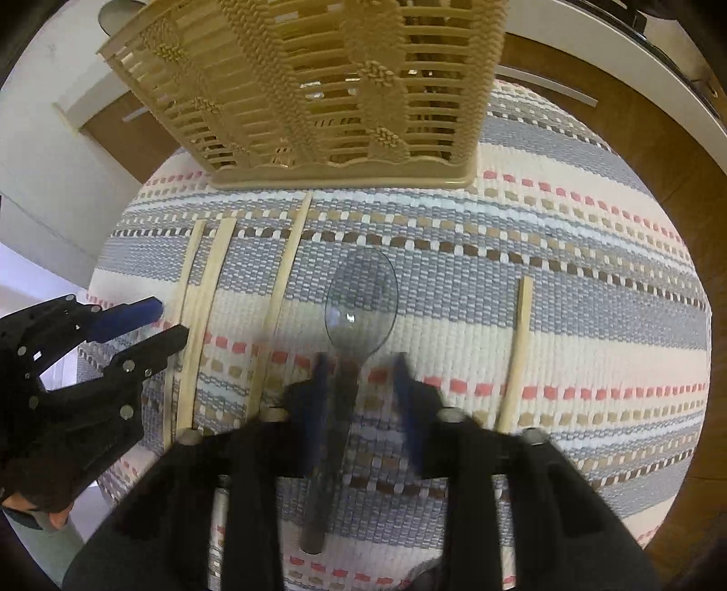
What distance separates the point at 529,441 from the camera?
0.06m

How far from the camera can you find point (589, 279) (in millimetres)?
125

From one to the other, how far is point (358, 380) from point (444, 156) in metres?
0.12

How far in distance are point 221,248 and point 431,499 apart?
187mm

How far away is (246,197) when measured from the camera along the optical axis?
6.74 inches

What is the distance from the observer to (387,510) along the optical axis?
0.358 feet

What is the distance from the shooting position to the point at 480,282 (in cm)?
13.4

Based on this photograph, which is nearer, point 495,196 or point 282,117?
point 282,117

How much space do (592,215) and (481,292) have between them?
107 mm

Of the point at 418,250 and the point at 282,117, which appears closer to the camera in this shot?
the point at 282,117

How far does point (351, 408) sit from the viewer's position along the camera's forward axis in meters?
0.13

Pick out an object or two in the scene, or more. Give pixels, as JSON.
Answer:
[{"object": "clear spoon", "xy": [361, 305]}]

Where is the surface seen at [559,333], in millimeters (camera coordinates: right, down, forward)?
(105, 20, 121)

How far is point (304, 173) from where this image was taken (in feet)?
0.51

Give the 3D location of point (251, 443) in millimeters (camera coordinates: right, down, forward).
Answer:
(-33, 45, 71)

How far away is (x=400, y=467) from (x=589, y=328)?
0.13 metres

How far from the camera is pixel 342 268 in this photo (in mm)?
147

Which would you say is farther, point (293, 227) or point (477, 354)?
point (293, 227)
